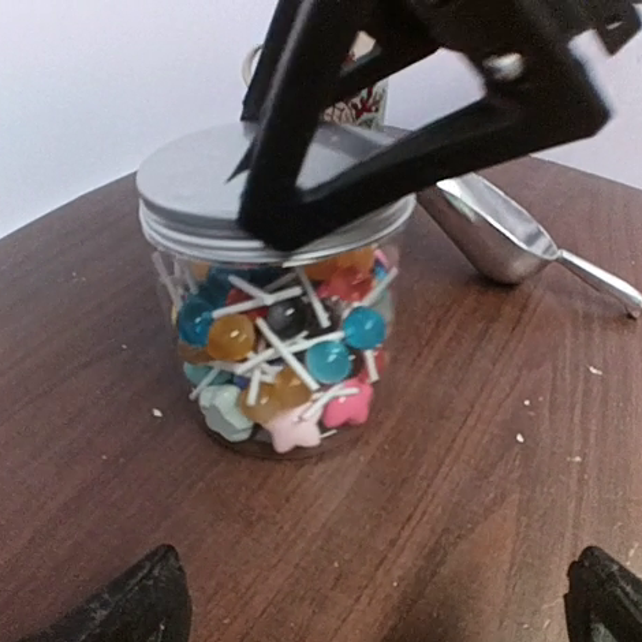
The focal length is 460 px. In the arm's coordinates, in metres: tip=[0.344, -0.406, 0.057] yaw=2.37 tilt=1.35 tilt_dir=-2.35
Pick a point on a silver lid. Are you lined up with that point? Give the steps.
Silver lid: pixel (190, 204)
Going straight down, the gripper lands at: (372, 632)
Offset right in the image: about -0.050 m
Offset up in the image: about 0.060 m
Image right, in the arm's axes = (cos(yaw), sin(yaw)) = (cos(2.37), sin(2.37)) = (-0.717, 0.697)
Image up, in the arm's axes = (-sin(yaw), cos(yaw)) = (-0.697, -0.717)
Move = offset right * image right + offset up * image up = -0.050 * (-0.717, 0.697) + 0.060 * (-0.697, -0.717) = (-0.006, -0.078) m
New position = tip + move = (0.344, -0.406) + (-0.006, -0.078) = (0.338, -0.484) m
Distance to move = sqrt((-0.006)^2 + (-0.078)^2) = 0.078 m
Lined up (within 0.02 m)? 0.078 >= 0.02, so no
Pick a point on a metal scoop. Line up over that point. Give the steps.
Metal scoop: pixel (500, 238)
Going straight down, the gripper lands at: (372, 632)
Offset right in the image: about 0.064 m
Offset up in the image: about 0.179 m
Image right, in the arm's axes = (cos(yaw), sin(yaw)) = (cos(2.37), sin(2.37)) = (-0.717, 0.697)
Image up, in the arm's axes = (-sin(yaw), cos(yaw)) = (-0.697, -0.717)
Move = offset right * image right + offset up * image up = 0.064 * (-0.717, 0.697) + 0.179 * (-0.697, -0.717) = (-0.171, -0.084) m
New position = tip + move = (0.344, -0.406) + (-0.171, -0.084) = (0.173, -0.490) m
Distance to move = sqrt((-0.171)^2 + (-0.084)^2) = 0.191 m
Lined up already (within 0.02 m)? 0.191 >= 0.02, so no
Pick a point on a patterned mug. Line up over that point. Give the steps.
Patterned mug: pixel (364, 109)
Going straight down, the gripper lands at: (372, 632)
Offset right in the image: about -0.016 m
Offset up in the image: about 0.357 m
Image right, in the arm's axes = (cos(yaw), sin(yaw)) = (cos(2.37), sin(2.37)) = (-0.717, 0.697)
Image up, in the arm's axes = (-sin(yaw), cos(yaw)) = (-0.697, -0.717)
Move = offset right * image right + offset up * image up = -0.016 * (-0.717, 0.697) + 0.357 * (-0.697, -0.717) = (-0.237, -0.267) m
New position = tip + move = (0.344, -0.406) + (-0.237, -0.267) = (0.107, -0.673) m
Distance to move = sqrt((-0.237)^2 + (-0.267)^2) = 0.357 m
Lined up already (within 0.02 m)? 0.357 >= 0.02, so no
